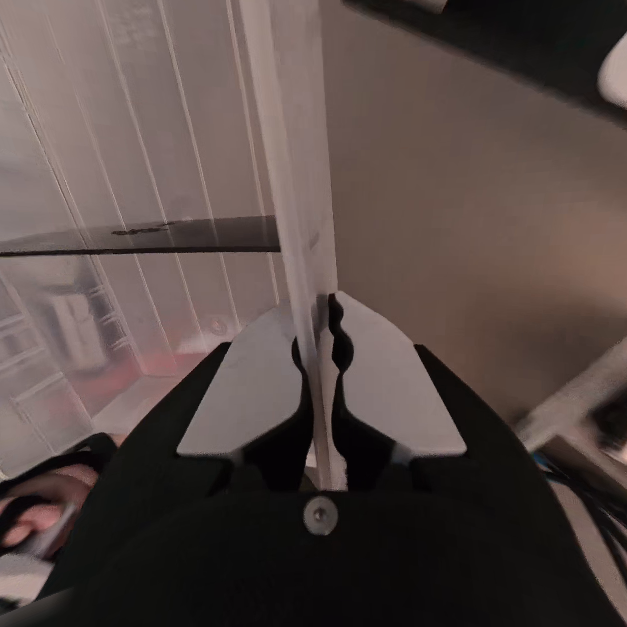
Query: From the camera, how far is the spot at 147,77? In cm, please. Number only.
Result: 15.6
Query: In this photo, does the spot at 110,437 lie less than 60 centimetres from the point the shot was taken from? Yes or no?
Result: yes
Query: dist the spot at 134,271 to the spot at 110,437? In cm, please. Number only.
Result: 14.1
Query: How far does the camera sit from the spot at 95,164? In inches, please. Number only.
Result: 7.1
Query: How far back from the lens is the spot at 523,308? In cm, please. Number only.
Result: 29.2
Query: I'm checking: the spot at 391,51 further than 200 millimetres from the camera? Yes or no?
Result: yes
